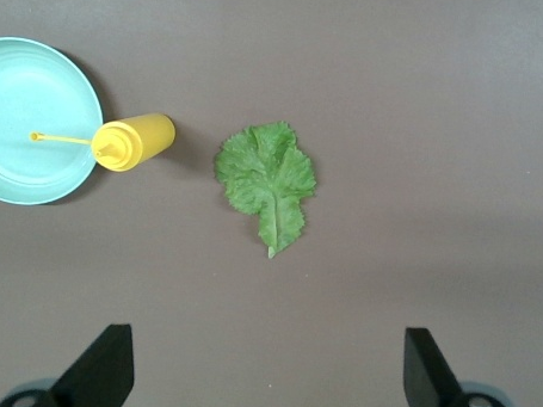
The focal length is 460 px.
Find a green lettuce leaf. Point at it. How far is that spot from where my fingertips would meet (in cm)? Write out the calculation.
Where the fingertips would meet: pixel (273, 338), depth ≈ 16.4 cm
Green lettuce leaf: pixel (265, 173), depth ≈ 57.3 cm
Forward = object depth − fingertip depth = 57.3 − 16.4 = 40.9 cm
Right of the fingertips ≈ -3.6 cm
Down from the fingertips ≈ -5.6 cm
Straight-line distance = √(forward² + right² + down²) = √(40.9² + (-3.6)² + (-5.6)²) = 41.4 cm
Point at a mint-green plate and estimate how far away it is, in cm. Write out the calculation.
Pixel: (10, 87)
Edges: (2, 201), (30, 41)
Apparent size = √((30 − 2)² + (201 − 41)²) = 162 px
Physical size ≈ 19.7 cm
Distance from the camera = focal length × physical size / apparent size = 460 × 19.7 / 162 = 55.9 cm
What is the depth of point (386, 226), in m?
0.600
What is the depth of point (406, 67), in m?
0.563
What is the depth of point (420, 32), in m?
0.556
